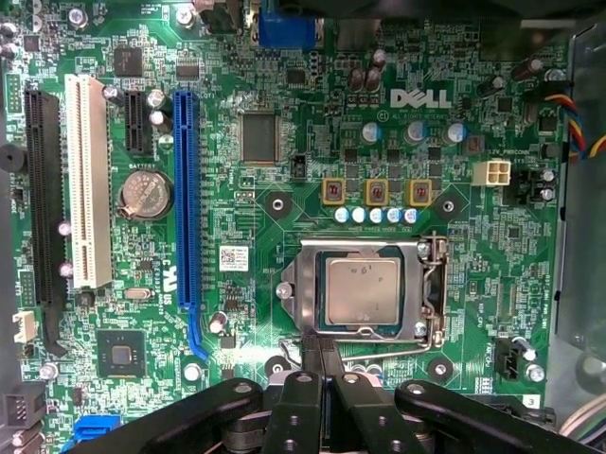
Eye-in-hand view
### What depth would a depth sensor at the camera report for the cpu seen at column 365, row 292? Give it in inches.
6.5

### What is the distance between the camera and the green motherboard seen at column 285, row 142? Give it in inches.
6.4

### Compute the depth of point column 64, row 362 in camera coordinates. Give it in inches.
6.8

### Now find how far the metal bracket seen at column 431, row 288 is from the cpu seen at column 365, row 292. Give it in inches.
1.2

### What is the Euclidean distance between the green motherboard seen at column 285, row 142 and point column 64, row 362? Give it in inches.
5.7

